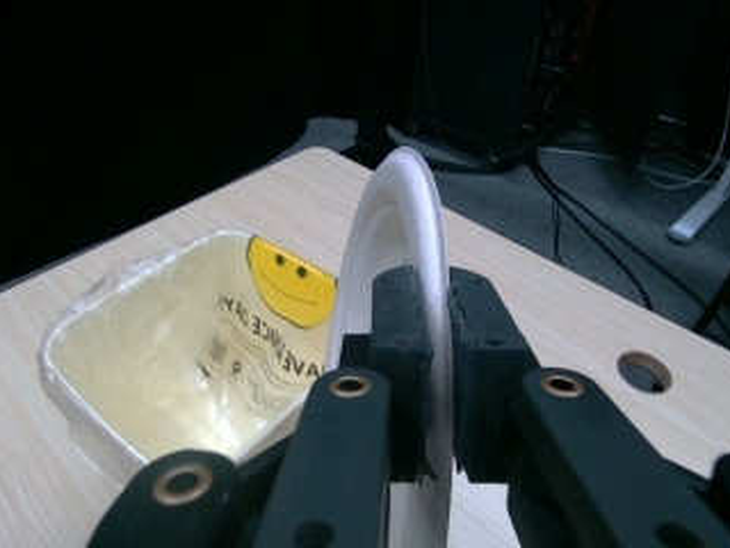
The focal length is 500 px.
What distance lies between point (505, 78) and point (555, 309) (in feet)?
4.588

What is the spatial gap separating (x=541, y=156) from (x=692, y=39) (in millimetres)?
674

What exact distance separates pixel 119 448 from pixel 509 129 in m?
1.786

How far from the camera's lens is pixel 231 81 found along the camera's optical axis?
1433 mm

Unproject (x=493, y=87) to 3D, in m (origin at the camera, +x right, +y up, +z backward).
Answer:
(0.457, 0.658, -1.733)

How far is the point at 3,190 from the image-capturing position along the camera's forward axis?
3.610ft

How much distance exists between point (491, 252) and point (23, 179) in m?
1.070

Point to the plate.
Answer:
[398,215]

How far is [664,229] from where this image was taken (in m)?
1.652

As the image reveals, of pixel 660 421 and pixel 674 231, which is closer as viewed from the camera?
pixel 660 421

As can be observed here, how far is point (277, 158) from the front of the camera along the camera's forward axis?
5.769 ft

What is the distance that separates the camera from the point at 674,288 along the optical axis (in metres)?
1.442

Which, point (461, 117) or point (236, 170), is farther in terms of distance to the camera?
point (461, 117)

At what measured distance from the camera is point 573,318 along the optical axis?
51.0cm

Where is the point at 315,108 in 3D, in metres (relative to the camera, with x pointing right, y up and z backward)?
(-0.189, 0.645, -1.940)

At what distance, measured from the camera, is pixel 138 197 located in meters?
1.371

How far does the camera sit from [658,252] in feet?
5.133

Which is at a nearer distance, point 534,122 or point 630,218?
point 630,218
